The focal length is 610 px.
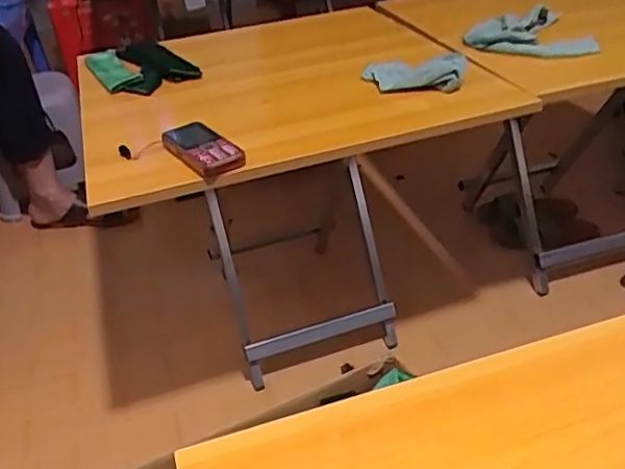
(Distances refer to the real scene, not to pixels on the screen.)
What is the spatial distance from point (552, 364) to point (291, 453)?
0.637 ft

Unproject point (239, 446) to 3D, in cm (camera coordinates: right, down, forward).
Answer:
(-4.8, 13.8, 39.5)

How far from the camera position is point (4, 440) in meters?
1.118

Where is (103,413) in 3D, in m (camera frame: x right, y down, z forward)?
(-0.386, 0.330, 1.125)

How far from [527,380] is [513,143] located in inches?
34.41

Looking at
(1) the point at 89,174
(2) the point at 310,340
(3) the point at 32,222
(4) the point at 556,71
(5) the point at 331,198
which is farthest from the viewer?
(3) the point at 32,222

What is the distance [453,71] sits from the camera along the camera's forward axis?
85.5cm

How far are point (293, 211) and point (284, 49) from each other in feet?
1.228

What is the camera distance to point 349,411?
41.0 centimetres

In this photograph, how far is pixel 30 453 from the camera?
110.5 cm

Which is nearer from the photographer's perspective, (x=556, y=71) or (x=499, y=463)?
(x=499, y=463)

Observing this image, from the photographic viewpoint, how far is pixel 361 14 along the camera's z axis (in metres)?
1.168

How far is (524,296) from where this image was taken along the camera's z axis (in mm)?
1266

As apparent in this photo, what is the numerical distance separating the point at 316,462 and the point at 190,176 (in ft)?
1.408

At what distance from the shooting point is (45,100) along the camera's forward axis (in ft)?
5.115

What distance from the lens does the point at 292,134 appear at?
81.5 cm

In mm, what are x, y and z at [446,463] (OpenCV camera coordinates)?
(82, 140, 372)

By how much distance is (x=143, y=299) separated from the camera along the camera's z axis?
144.3 centimetres

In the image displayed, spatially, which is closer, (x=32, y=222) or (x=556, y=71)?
(x=556, y=71)

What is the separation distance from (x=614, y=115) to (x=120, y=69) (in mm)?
1029

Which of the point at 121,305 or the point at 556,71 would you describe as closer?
the point at 556,71

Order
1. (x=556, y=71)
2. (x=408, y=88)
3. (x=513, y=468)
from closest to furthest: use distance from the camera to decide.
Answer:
(x=513, y=468) < (x=408, y=88) < (x=556, y=71)
